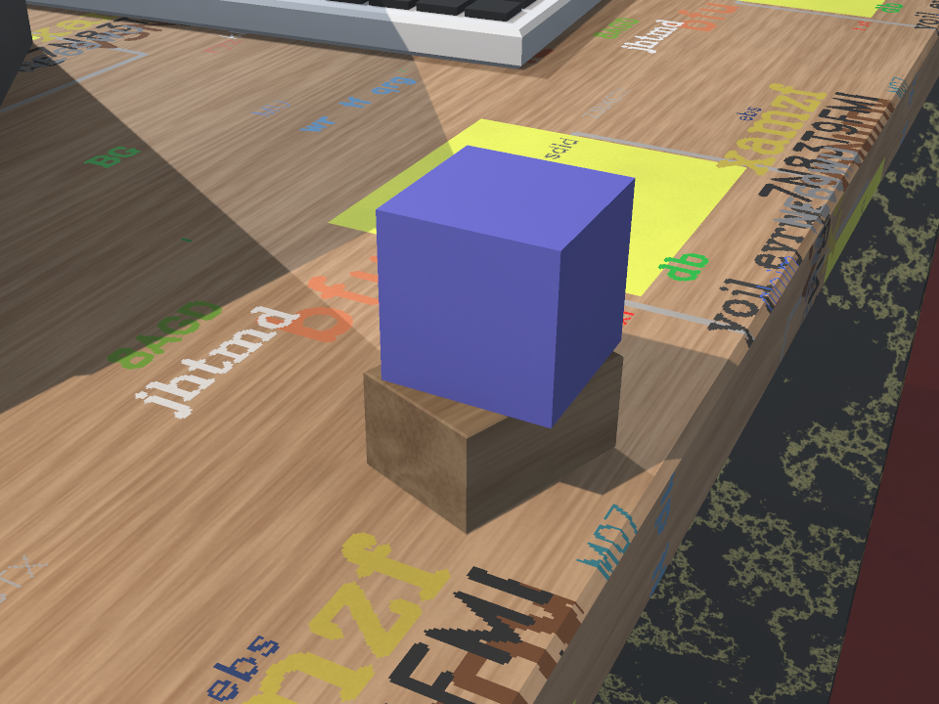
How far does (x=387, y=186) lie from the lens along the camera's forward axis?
12.92 inches

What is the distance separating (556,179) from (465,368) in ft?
0.116

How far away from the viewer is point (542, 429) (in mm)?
204

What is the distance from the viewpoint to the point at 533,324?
7.24 inches

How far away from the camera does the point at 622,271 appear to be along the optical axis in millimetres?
207

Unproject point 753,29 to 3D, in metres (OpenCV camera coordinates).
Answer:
(0.111, -0.126, 0.465)

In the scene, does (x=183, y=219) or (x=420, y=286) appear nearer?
(x=420, y=286)

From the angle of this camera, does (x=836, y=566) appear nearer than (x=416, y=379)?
No

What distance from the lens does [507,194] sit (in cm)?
19.4

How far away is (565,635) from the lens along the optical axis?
0.182 metres

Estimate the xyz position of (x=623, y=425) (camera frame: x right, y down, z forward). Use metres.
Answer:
(0.030, 0.014, 0.229)

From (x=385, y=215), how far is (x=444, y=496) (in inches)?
1.92

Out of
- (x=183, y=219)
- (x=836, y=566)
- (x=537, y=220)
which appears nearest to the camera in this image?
(x=537, y=220)

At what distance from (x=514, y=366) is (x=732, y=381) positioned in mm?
77

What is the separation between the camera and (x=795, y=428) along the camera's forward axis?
682 mm

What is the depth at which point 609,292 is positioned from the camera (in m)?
0.203

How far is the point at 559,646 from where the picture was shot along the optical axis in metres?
0.180

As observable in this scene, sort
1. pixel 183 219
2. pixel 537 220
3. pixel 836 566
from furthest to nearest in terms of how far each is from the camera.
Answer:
pixel 836 566
pixel 183 219
pixel 537 220

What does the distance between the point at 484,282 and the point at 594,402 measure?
0.127 ft

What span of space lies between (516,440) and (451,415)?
13 millimetres

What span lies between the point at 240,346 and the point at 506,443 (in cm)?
8.0

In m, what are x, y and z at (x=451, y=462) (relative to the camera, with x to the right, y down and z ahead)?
(-0.003, 0.018, 0.196)
